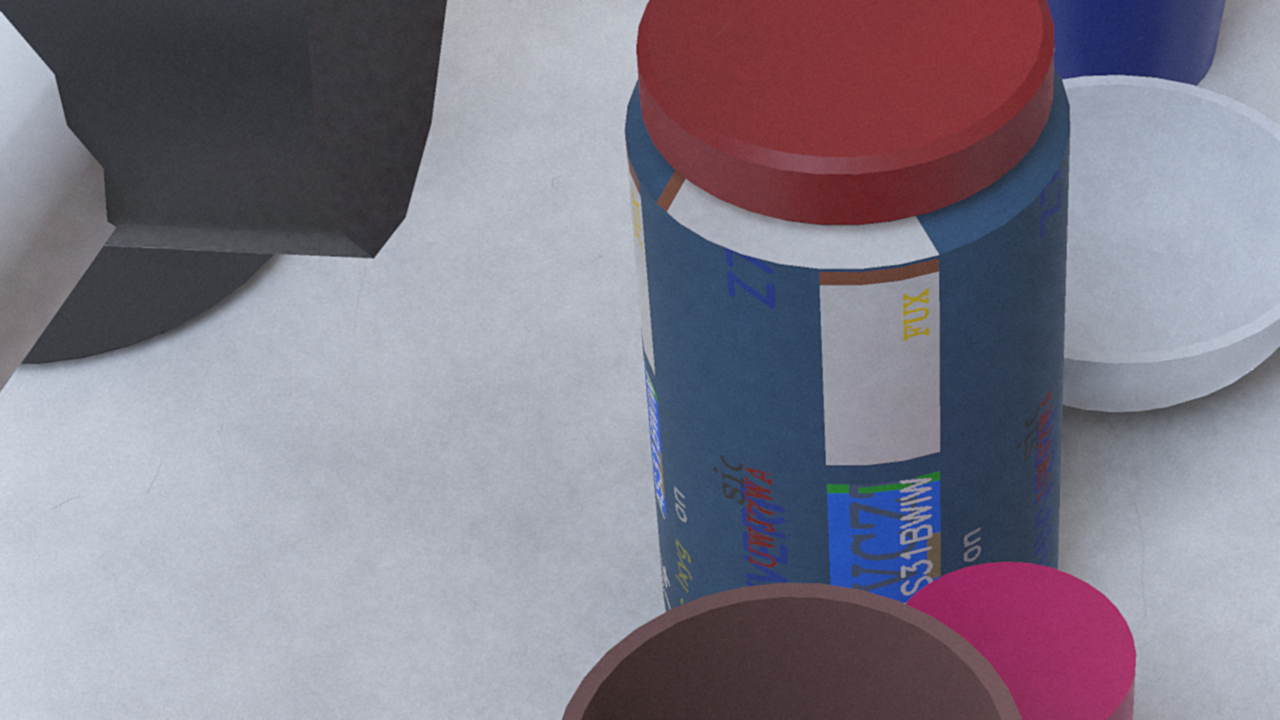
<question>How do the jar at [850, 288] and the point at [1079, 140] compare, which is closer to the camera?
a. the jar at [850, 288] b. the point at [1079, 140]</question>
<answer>a. the jar at [850, 288]</answer>
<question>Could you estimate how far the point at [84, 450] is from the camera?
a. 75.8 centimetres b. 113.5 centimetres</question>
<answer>a. 75.8 centimetres</answer>
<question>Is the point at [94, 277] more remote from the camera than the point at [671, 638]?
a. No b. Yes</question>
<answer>b. Yes</answer>
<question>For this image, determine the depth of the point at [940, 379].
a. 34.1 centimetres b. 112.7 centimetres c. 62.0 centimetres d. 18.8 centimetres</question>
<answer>c. 62.0 centimetres</answer>
